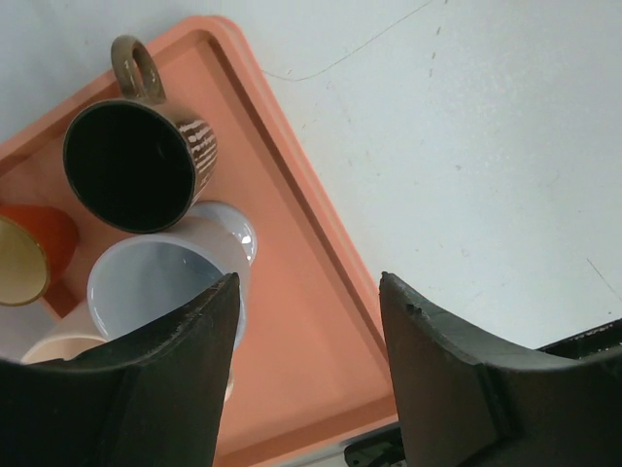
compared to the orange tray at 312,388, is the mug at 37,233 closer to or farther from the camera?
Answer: closer
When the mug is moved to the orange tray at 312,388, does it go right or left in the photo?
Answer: right
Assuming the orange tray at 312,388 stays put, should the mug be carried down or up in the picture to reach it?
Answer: down
